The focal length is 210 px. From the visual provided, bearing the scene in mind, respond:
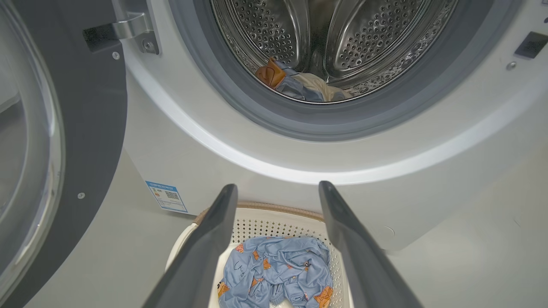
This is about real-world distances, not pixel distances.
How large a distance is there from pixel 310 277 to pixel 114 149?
37.4cm

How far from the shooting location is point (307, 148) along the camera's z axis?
0.316m

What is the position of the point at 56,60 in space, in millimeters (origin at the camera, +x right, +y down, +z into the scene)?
(-163, -66, 149)

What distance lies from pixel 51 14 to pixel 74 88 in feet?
0.180

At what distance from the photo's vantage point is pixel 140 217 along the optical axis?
0.480 m

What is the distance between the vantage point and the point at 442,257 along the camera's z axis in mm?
507

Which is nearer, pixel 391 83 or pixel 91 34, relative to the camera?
pixel 91 34

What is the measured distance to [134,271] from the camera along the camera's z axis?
0.413 metres

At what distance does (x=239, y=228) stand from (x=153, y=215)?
21.7 cm

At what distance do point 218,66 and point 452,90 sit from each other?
0.872 feet

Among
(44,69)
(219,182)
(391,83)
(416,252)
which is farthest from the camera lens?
(416,252)

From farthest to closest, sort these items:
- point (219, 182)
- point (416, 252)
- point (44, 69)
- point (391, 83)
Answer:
point (416, 252) > point (219, 182) > point (391, 83) > point (44, 69)

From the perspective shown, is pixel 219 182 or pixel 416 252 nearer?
pixel 219 182

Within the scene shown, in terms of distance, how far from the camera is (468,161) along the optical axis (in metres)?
0.270

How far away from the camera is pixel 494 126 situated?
23.2 cm

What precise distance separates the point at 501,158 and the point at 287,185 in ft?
0.965

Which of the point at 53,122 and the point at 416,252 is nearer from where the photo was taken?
the point at 53,122

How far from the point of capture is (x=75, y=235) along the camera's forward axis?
215mm

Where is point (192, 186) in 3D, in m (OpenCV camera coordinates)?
(-0.149, 0.072, 0.387)

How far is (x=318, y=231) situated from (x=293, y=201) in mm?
83

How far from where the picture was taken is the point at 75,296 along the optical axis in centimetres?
37.3

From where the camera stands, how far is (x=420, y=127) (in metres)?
0.264

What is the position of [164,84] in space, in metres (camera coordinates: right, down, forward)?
(-0.139, -0.080, 0.264)
